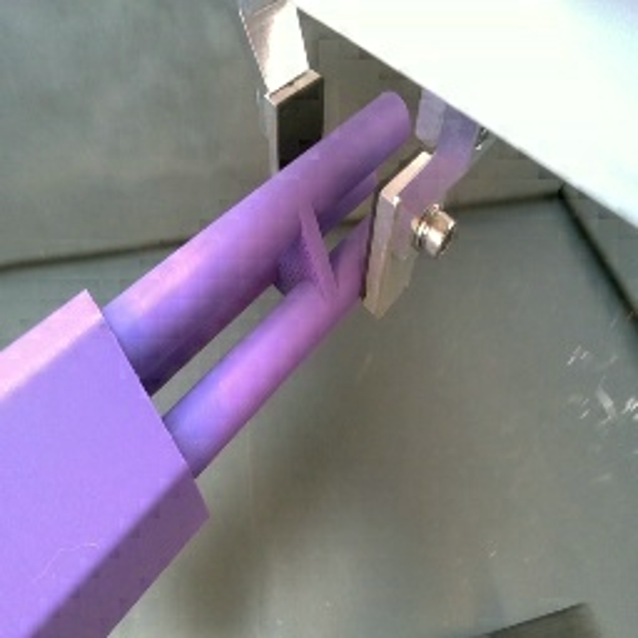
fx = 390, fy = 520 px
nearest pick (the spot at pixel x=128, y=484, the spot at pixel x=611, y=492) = The spot at pixel x=128, y=484
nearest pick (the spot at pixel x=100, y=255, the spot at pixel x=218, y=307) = The spot at pixel x=218, y=307
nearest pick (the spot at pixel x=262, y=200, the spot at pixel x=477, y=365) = The spot at pixel x=262, y=200
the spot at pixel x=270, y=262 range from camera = 0.117 metres
